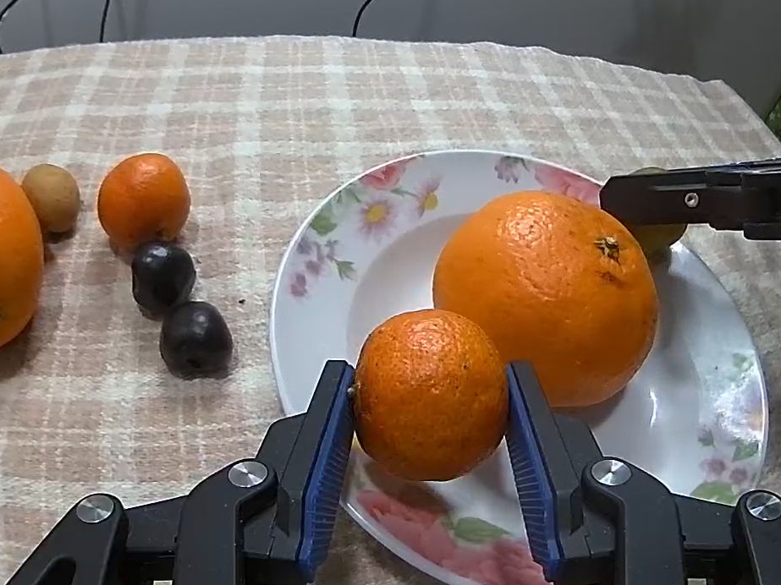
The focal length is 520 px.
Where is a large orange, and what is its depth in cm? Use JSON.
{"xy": [549, 272], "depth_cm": 14.1}
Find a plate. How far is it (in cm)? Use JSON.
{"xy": [690, 418], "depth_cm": 16.7}
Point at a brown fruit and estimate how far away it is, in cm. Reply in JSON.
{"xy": [51, 188], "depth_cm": 16.6}
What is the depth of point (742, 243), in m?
0.282
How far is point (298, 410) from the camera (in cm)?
12.5
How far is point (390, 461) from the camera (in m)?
0.103
